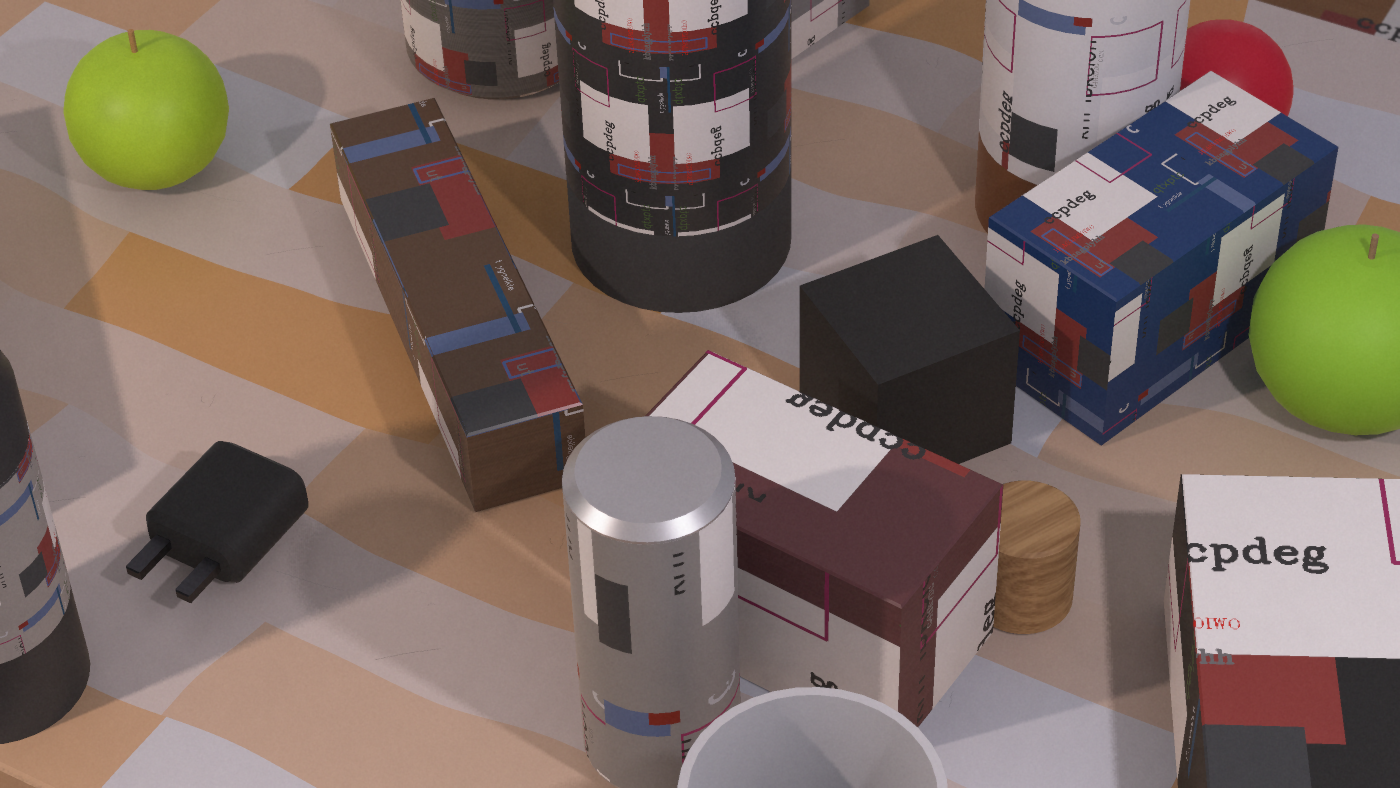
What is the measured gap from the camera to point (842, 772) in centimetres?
89.0

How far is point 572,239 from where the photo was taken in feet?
3.79

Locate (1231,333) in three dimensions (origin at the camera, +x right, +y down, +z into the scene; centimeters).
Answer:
(20.1, -2.3, 110.6)

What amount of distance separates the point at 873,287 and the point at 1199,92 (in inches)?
6.08

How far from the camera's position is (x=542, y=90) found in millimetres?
1234

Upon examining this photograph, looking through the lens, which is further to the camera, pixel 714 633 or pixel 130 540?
pixel 130 540

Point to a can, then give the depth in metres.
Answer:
[652,593], 0.895 metres

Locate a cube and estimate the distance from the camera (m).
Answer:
(913, 350), 1.037 m

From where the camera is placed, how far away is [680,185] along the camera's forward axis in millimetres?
1091

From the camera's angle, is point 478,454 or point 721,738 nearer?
point 721,738

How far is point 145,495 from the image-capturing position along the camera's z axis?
107.6cm

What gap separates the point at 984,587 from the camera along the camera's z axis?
99.1 centimetres

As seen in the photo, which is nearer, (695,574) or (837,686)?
(695,574)

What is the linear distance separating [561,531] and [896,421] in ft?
0.42

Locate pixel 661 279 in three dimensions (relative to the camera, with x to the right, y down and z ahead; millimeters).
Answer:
(-15, -44, 1126)

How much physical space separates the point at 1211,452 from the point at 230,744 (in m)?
0.37

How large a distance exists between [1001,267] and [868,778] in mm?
254

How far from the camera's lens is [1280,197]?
3.525 ft

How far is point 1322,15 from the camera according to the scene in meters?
2.56
